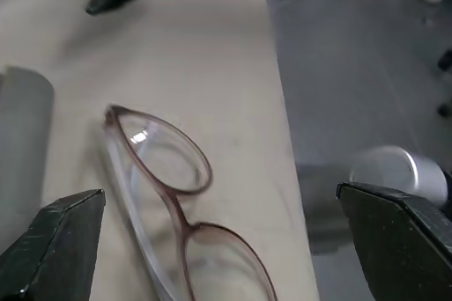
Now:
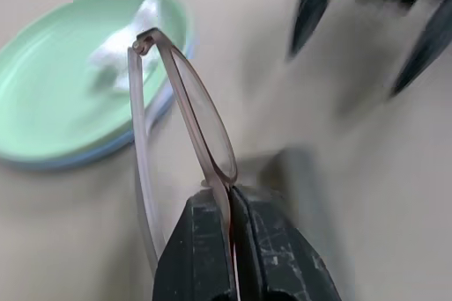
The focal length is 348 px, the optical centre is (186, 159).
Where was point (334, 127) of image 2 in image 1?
[96, 74]
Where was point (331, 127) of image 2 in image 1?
[94, 73]
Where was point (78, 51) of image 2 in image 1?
out of view
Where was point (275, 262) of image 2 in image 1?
on the gripper
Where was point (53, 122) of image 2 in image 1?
out of view
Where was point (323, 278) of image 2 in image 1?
on the gripper
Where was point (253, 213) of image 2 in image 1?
on the gripper
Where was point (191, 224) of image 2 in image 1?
on the gripper
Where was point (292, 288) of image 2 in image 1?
on the gripper
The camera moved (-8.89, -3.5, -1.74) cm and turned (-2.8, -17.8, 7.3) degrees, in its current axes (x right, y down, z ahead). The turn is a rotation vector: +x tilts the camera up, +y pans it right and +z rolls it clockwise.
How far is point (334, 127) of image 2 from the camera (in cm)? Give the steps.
Match in image 1: (96, 74)
Lens distortion: small
Without the rotation = (96, 74) rotated by (2.8, 17.8, -7.3) degrees = (195, 64)
Disparity in x = 195 - 334 = -139 px
Pixels from centre = 195 - 186 = 9 px
Depth = (focal length * move right - pixels from centre * move ahead) / disparity = (348 * (-8.89) - 9 * (-1.74)) / (-139) = (-3093.72 - (-15.66)) / (-139) = -3078.06 / (-139) = 22.1 cm
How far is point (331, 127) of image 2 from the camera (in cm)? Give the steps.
Match in image 1: (94, 73)
Lens distortion: small
Without the rotation = (94, 73) rotated by (2.8, 17.8, -7.3) degrees = (193, 64)
Disparity in x = 193 - 331 = -138 px
Pixels from centre = 193 - 186 = 7 px
Depth = (focal length * move right - pixels from centre * move ahead) / disparity = (348 * (-8.89) - 7 * (-1.74)) / (-138) = (-3093.72 - (-12.18)) / (-138) = -3081.54 / (-138) = 22.3 cm
